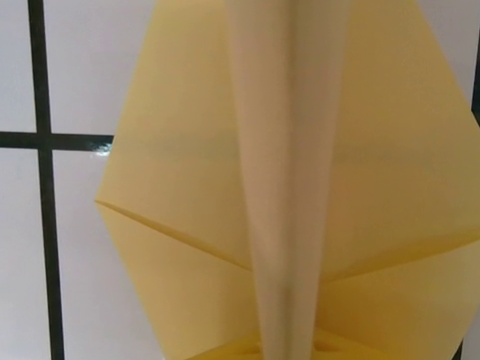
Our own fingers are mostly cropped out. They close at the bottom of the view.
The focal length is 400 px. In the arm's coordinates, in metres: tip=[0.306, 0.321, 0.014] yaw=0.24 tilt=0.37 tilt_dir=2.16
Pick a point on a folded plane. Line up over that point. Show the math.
Folded plane: at (409, 217)
Spot straight below the gripper: (289, 341)
Offset right in the image ≈ 0.027 m
Offset up in the image ≈ 0.030 m
Image right, in the arm's axes = (cos(yaw), sin(yaw)) = (cos(0.24), sin(0.24)) = (0.971, 0.238)
Image up, in the arm's axes = (-sin(yaw), cos(yaw)) = (-0.238, 0.971)
Move = offset right · image right + offset up · image up = 0.027 · (0.971, 0.238) + 0.030 · (-0.238, 0.971) = (0.019, 0.036) m
Target = tip + move = (0.306, 0.321) + (0.019, 0.036) = (0.325, 0.357) m
Length of the move = √(0.019² + 0.036²) = 0.041 m
Lined up already (within 0.02 m)? 0.041 ≥ 0.02, so no
